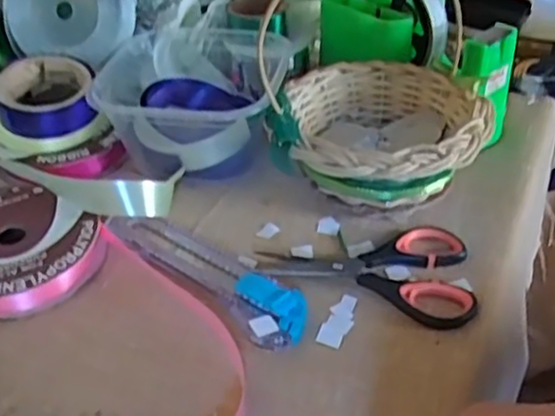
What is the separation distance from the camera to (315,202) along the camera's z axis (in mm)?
426

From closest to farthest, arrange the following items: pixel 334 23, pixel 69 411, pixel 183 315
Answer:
1. pixel 69 411
2. pixel 183 315
3. pixel 334 23

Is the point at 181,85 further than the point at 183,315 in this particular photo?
Yes

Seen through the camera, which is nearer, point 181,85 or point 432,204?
point 432,204

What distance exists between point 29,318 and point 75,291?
0.03 metres

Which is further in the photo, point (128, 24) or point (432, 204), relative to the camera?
point (128, 24)

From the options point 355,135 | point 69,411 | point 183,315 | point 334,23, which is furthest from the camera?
point 334,23

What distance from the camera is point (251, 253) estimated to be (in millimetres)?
392

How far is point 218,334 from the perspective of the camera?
0.34 m

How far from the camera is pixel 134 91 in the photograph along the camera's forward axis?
0.51m

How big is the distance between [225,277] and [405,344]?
4.08 inches

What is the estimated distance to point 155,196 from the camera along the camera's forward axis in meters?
0.39

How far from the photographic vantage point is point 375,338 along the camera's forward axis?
0.34m

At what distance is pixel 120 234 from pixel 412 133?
7.66 inches

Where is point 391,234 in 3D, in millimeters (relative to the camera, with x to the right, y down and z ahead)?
(69, 16, 413)

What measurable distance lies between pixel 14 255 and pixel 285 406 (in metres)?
0.17

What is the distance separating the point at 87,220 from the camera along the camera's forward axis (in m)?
0.39

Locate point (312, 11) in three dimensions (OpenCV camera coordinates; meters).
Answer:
(0.028, -0.158, 0.549)

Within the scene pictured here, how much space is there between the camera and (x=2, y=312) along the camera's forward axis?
368 mm

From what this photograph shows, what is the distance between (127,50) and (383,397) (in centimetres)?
30.0

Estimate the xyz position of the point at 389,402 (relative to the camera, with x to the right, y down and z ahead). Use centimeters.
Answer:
(5.1, 8.9, 31.3)

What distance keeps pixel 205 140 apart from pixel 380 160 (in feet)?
0.38

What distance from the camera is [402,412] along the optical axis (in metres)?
0.31
